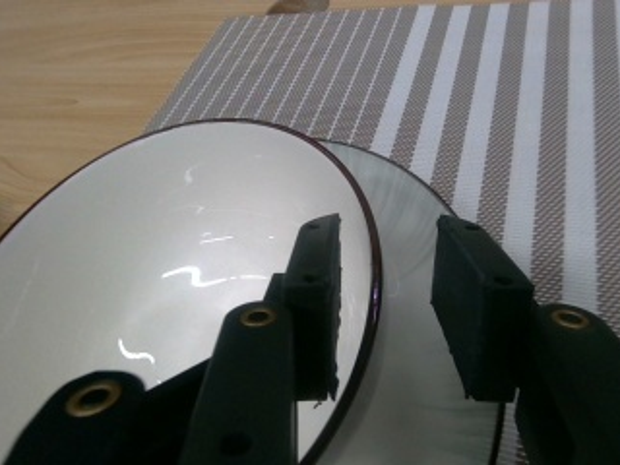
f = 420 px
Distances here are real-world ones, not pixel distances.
How far is pixel (520, 49) to pixel (4, 169)? Answer in a sentence.
Answer: The distance separating pixel (520, 49) and pixel (4, 169) is roughly 33.0 cm.
Distance, pixel (558, 177) to pixel (477, 144)? Answer in a sentence.
Answer: The direct distance between pixel (558, 177) and pixel (477, 144) works out to 3.9 cm.
Depth estimate for pixel (59, 252), please. Answer in a sentence.
Answer: Measured from the camera, pixel (59, 252) is 12.2 cm away.
How far does the camera sit from pixel (520, 49)? Answer in a sentence.
Answer: The picture puts pixel (520, 49) at a depth of 22.2 cm.
Is it the case that pixel (4, 169) is closer to the camera than pixel (10, 241)?
Answer: no
